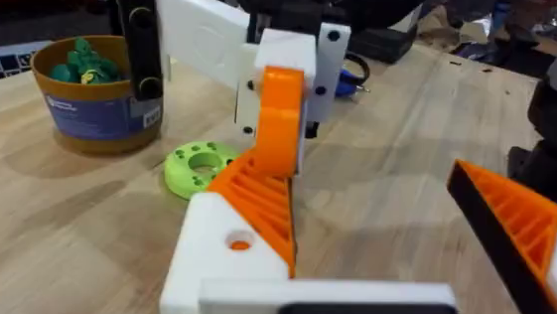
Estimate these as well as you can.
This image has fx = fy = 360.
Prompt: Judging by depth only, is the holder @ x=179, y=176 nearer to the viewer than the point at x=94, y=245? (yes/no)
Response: No

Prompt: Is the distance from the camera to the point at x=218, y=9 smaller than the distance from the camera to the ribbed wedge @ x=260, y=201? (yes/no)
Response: No

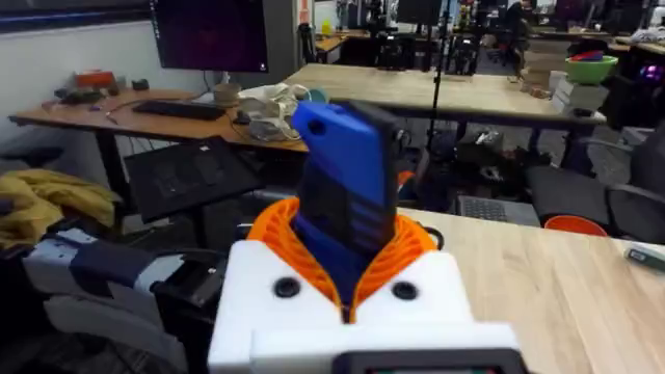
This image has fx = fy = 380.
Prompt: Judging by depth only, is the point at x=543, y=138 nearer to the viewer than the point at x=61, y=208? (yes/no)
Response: No

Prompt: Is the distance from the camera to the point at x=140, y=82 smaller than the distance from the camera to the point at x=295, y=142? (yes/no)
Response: No

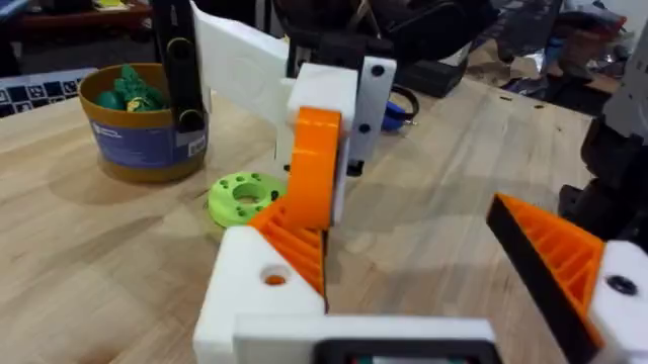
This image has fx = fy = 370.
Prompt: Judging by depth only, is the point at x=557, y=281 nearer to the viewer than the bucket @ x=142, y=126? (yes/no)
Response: Yes

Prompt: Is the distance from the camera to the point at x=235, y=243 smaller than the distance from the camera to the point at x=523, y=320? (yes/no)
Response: Yes

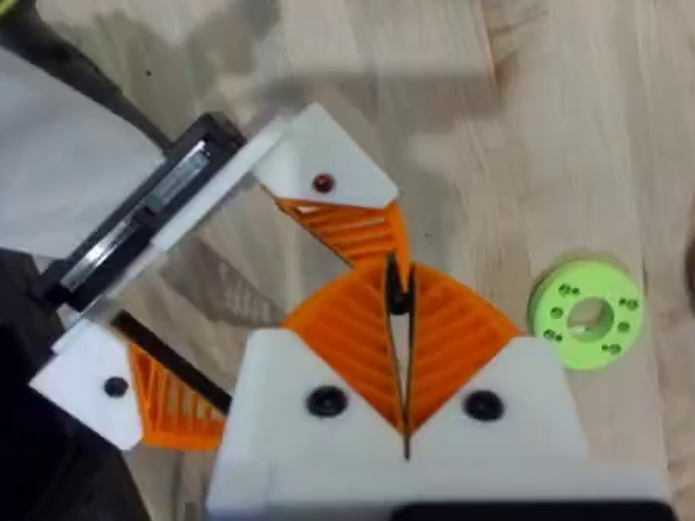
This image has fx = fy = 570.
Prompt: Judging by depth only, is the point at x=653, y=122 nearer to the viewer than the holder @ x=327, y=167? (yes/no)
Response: No

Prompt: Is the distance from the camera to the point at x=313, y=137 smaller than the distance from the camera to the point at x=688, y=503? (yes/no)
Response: Yes

